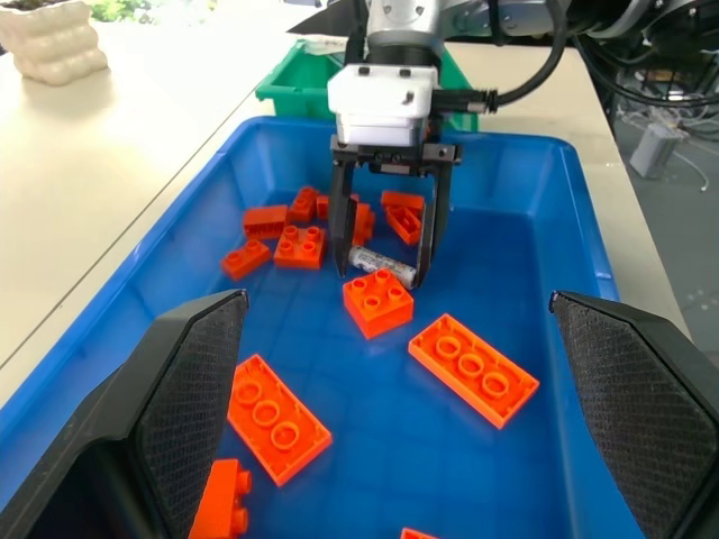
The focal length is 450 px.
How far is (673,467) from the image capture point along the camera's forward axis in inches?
2.43

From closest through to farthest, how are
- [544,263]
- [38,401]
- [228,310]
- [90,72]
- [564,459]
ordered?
[228,310] → [38,401] → [564,459] → [544,263] → [90,72]

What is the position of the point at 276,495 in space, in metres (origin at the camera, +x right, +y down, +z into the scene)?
(-0.036, 0.097, 0.189)

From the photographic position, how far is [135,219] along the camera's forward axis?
34.6 cm

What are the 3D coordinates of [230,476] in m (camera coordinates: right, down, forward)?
(-0.052, 0.083, 0.177)

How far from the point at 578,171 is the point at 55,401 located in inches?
11.01

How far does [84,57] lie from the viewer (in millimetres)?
584

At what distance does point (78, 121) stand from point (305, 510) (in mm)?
508

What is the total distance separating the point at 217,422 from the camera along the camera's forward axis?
0.263 ft

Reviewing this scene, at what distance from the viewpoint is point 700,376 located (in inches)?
2.42

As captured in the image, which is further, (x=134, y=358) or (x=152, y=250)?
(x=152, y=250)

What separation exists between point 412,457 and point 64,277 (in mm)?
264

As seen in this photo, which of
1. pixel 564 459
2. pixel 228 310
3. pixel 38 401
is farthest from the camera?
pixel 564 459

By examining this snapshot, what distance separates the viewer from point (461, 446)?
201 mm

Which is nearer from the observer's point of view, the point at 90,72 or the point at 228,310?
the point at 228,310

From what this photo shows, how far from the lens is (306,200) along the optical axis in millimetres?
320

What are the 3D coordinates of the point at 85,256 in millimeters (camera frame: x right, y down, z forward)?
(-198, -11, 318)

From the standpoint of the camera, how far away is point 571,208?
234mm

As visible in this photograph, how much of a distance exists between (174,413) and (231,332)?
2.7cm

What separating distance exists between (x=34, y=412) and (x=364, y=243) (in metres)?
0.201

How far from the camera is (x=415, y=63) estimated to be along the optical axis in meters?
0.230

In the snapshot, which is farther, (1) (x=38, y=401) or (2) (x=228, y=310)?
(1) (x=38, y=401)

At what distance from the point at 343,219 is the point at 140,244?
11.2 centimetres
